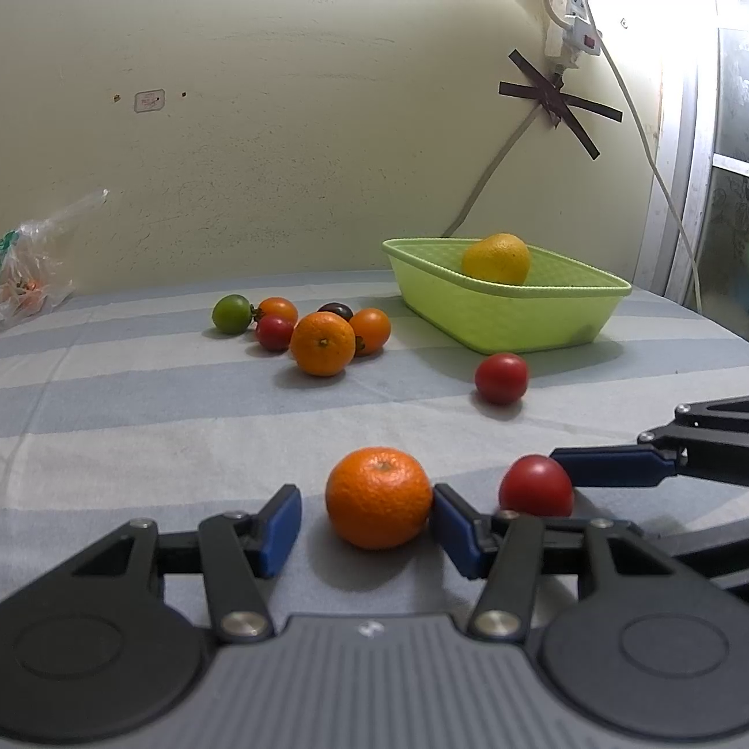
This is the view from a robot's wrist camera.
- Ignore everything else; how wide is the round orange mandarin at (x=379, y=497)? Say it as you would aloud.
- four centimetres
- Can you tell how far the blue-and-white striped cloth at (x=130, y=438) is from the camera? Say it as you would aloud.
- nineteen centimetres
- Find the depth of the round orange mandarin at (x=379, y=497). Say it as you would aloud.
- fourteen centimetres
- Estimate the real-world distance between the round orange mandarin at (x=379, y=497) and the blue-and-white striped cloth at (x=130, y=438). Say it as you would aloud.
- fourteen centimetres
